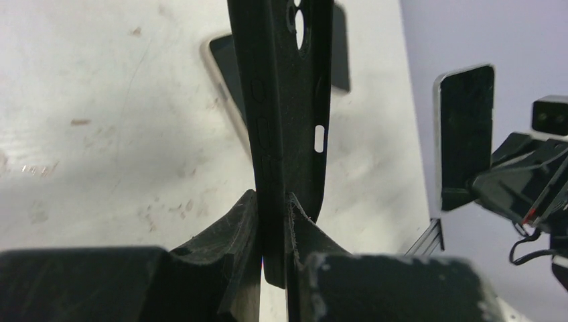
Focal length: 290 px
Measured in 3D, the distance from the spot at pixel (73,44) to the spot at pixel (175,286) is 25cm.
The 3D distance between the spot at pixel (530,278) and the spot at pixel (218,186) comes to 79cm.
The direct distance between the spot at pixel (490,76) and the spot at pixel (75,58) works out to 36cm.
